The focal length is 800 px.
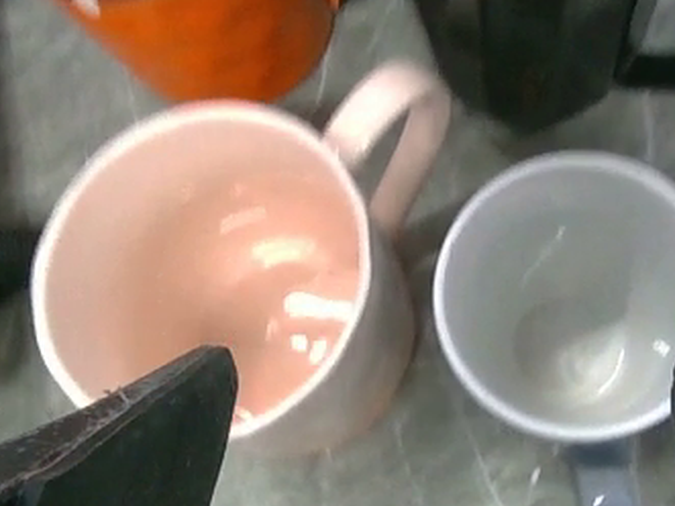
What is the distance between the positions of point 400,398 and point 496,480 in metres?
0.042

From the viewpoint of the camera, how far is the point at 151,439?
0.378ft

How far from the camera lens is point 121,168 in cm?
22.1

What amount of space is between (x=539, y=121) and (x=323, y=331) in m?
0.103

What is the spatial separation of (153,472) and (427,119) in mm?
144

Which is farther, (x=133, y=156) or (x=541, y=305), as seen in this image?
(x=541, y=305)

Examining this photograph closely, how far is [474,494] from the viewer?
256 millimetres

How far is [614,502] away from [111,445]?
129mm

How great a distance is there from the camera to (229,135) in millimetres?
220

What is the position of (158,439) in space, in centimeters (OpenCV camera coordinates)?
(-2.5, 2.7, 11.8)

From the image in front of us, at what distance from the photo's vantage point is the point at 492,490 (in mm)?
255

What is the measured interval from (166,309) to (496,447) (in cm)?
11.4

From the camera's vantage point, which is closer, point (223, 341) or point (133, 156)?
point (133, 156)

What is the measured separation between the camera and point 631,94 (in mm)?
284

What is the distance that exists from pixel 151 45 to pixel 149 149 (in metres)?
0.060

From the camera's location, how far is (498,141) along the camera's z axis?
29.1 cm

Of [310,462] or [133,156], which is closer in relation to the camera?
[133,156]

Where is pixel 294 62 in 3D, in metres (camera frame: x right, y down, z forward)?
(-0.015, -0.070, 0.303)

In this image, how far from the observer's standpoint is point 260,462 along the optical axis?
10.92 inches

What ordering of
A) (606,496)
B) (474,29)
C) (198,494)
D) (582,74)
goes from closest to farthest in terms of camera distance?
(198,494), (606,496), (474,29), (582,74)

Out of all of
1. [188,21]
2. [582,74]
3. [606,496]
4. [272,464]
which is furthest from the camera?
[272,464]

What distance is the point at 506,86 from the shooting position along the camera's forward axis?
23.8 cm

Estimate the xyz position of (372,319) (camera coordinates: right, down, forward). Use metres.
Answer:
(0.009, 0.017, 0.205)
